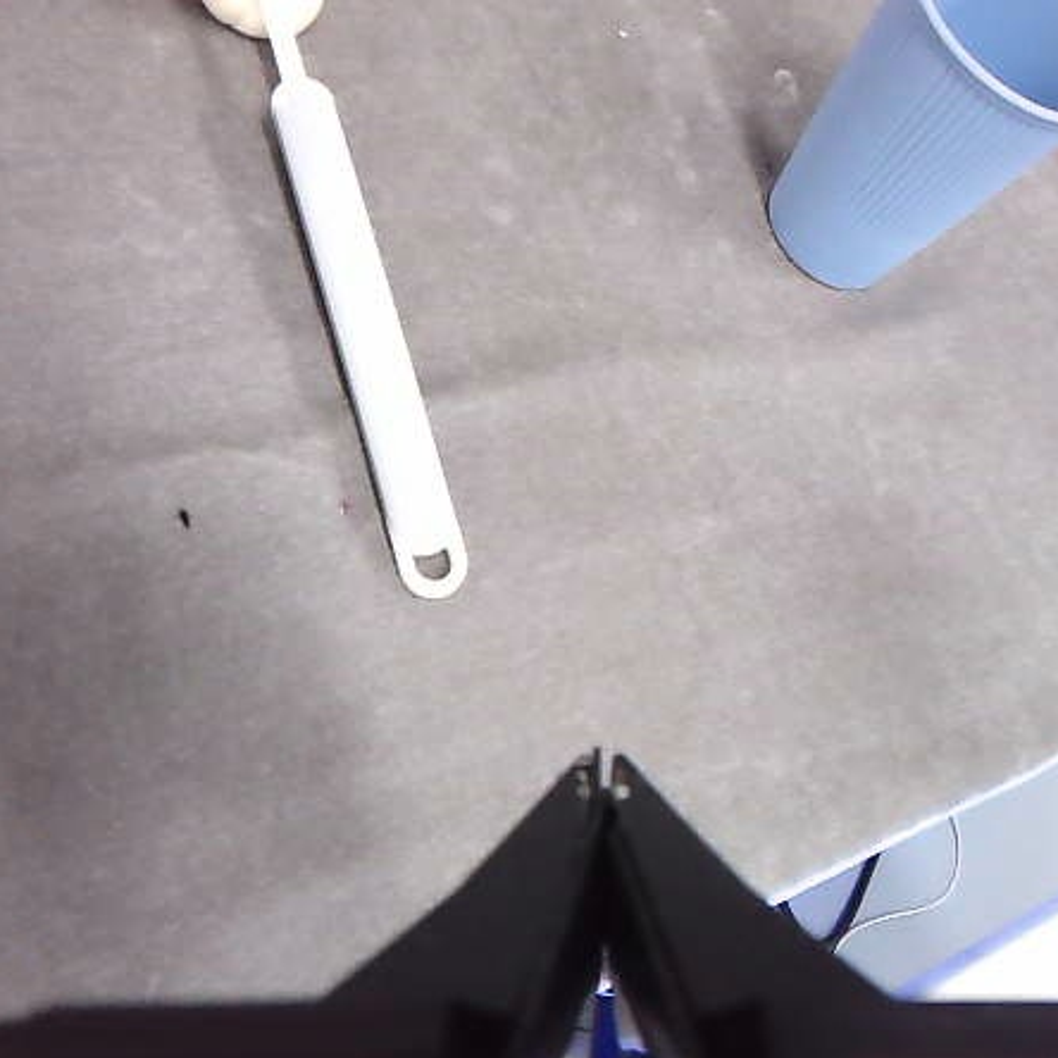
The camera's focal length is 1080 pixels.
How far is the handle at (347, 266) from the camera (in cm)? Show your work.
Physical size ≈ 16.7 cm
Edge pixels: (292, 77), (443, 596)
Size in pixels = sqrt((443 - 292)^2 + (596 - 77)^2) = 541 px
Distance from the camera = focal length * physical size / size in pixels = 1080 * 16.7 / 541 = 33.3 cm
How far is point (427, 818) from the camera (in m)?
0.28
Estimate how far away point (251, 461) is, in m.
0.30
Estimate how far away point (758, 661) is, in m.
0.34
